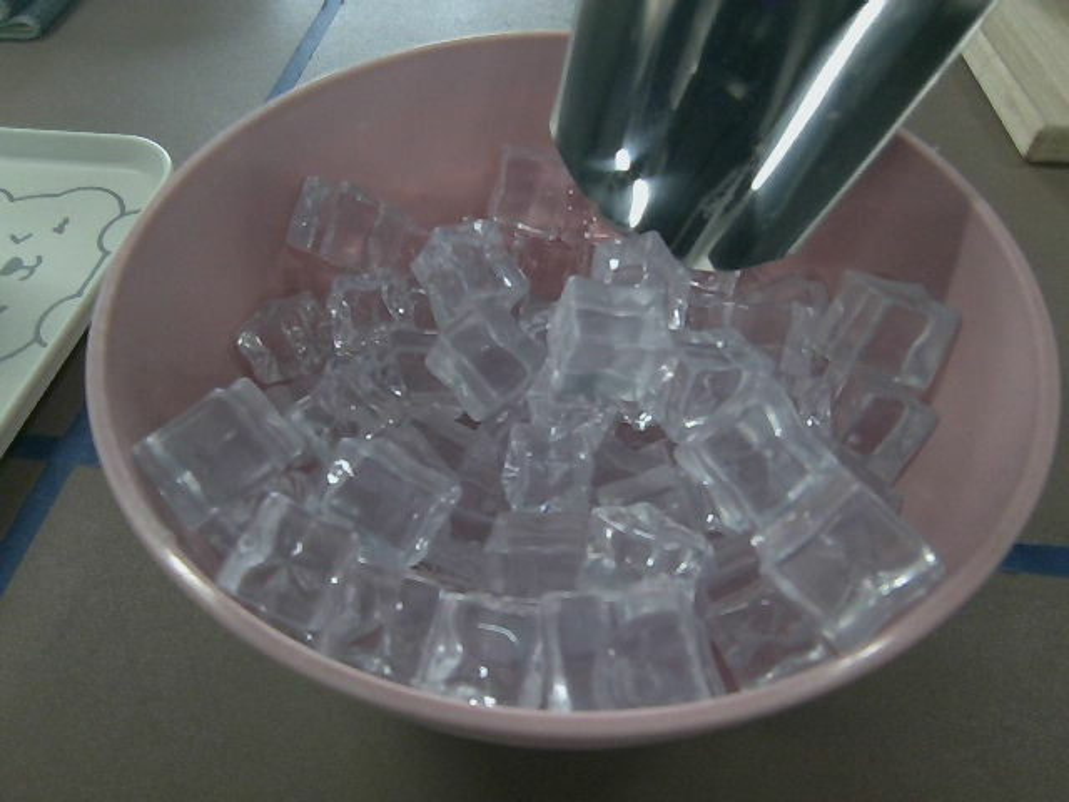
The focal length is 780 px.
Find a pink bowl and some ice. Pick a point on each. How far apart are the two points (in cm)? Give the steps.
Pink bowl: pixel (413, 126), depth ~ 22.5 cm
Ice: pixel (284, 341), depth ~ 20.5 cm
Offset across the image ~ 7.1 cm
Depth offset = 22.5 - 20.5 = 2.0 cm
Distance = sqrt(offset across the image**2 + depth offset**2) = sqrt(7.1**2 + 2.0**2) = 7.4 cm
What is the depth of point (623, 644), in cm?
13.7
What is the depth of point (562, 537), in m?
0.158
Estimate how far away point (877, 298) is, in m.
0.192
